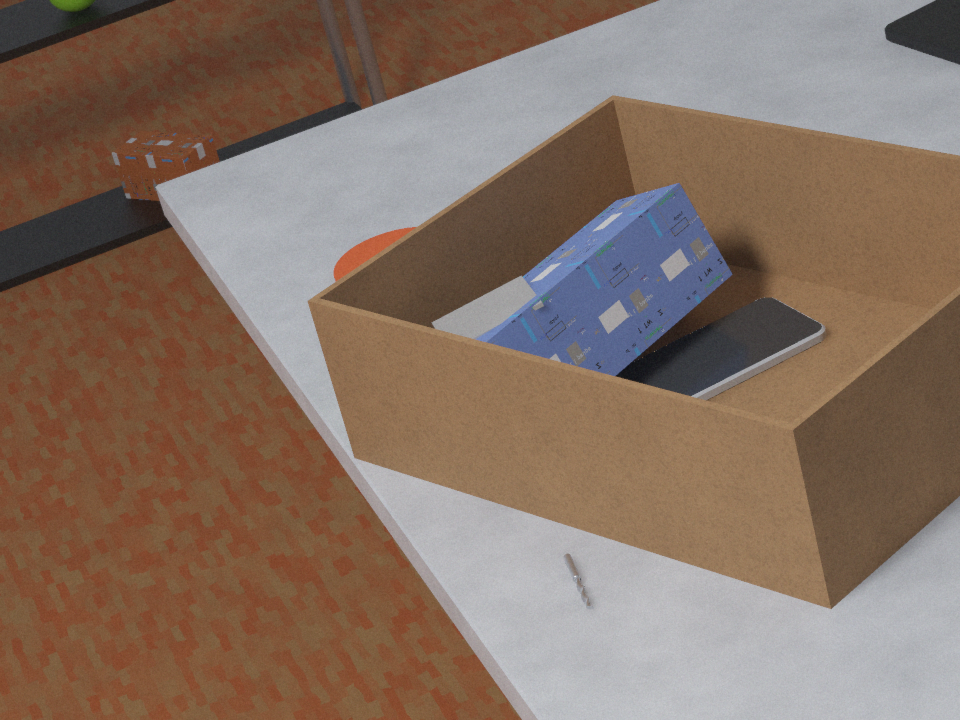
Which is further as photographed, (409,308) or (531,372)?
(409,308)

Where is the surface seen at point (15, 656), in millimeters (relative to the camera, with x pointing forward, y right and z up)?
(3025, -482, -307)

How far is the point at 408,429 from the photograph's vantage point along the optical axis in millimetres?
1855

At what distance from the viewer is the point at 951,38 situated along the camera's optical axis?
7.344ft

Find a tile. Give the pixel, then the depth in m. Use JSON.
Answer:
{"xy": [488, 310], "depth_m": 1.866}

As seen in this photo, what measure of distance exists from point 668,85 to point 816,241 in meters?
0.400

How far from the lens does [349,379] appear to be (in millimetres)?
1874

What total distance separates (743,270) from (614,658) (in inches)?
17.33

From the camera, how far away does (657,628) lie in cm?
166.7

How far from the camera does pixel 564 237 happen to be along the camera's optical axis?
6.602ft

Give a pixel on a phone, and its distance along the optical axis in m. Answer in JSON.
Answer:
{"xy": [728, 350], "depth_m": 1.902}

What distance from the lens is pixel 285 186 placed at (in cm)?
232.0

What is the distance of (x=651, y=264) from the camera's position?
1.893 metres

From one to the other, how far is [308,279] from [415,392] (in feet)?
1.173

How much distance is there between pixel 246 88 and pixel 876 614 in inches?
106.64

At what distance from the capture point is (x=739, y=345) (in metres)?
1.905

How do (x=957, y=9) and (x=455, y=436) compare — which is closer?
(x=455, y=436)

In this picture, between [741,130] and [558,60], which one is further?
[558,60]

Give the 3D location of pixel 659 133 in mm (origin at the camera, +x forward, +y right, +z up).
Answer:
(2004, 123, 156)
